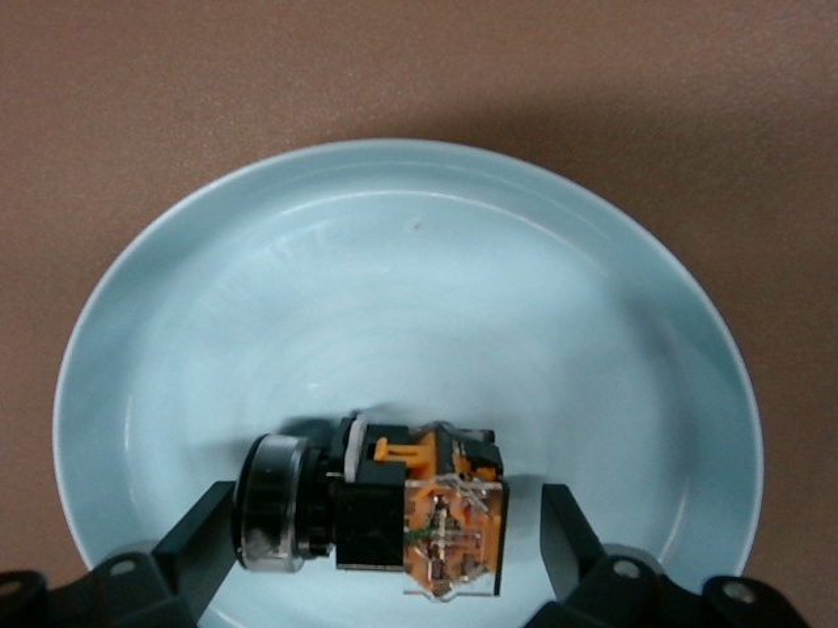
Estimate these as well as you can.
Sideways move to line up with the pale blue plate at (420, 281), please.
right: 1.0 centimeters
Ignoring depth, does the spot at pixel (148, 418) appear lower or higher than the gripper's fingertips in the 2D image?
higher
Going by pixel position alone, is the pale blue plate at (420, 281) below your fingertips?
no
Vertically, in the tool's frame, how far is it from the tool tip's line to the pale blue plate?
up: 7.5 centimeters
